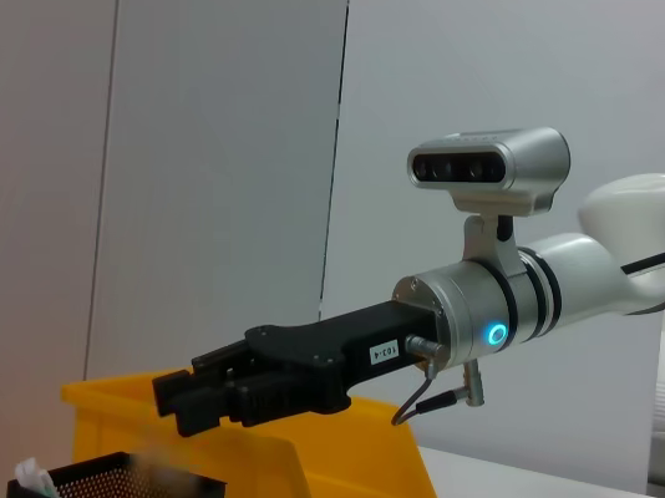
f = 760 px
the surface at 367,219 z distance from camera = 95.9 cm
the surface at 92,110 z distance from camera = 59.7 cm
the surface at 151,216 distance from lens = 66.9 cm
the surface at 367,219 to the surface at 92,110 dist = 43.6 cm
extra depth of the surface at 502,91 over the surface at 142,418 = 42.7 cm
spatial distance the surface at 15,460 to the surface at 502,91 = 64.3 cm
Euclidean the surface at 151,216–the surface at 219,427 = 28.3 cm
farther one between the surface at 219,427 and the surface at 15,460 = The surface at 15,460
